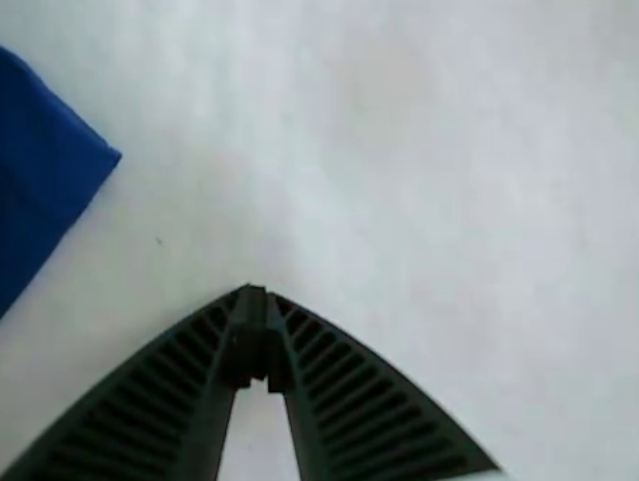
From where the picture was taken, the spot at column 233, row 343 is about 113 mm away.
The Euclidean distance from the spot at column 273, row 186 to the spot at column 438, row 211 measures 32 mm.
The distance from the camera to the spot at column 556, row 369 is 125 mm.
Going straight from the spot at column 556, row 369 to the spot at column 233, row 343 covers 62 mm.
